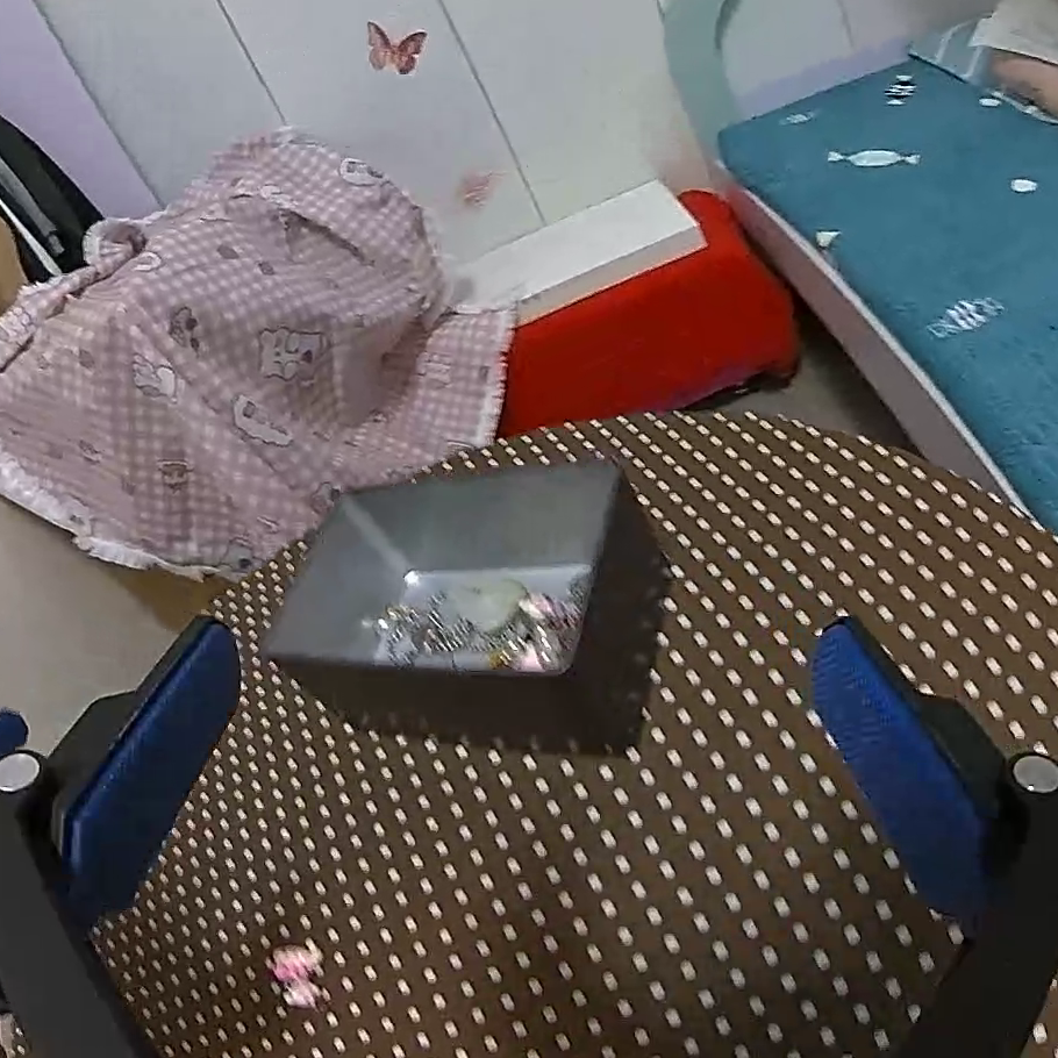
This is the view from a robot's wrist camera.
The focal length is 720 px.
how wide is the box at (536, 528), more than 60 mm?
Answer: Yes.
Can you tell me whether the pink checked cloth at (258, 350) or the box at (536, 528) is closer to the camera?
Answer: The box.
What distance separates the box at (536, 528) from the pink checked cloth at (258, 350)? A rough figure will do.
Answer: 74 cm.
